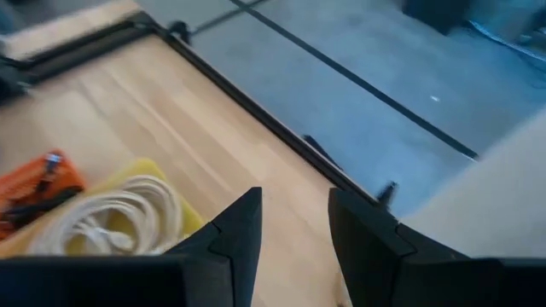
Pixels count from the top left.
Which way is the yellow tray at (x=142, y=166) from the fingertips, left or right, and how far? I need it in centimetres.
left by 22.7

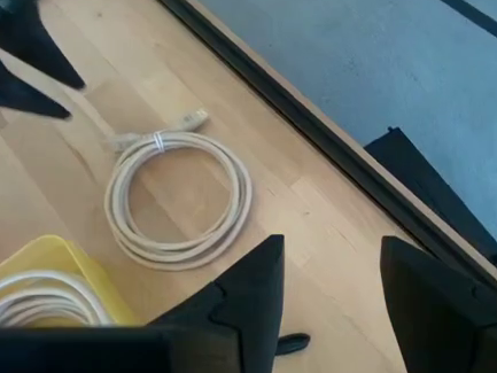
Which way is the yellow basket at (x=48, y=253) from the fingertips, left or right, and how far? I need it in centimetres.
left by 22.0

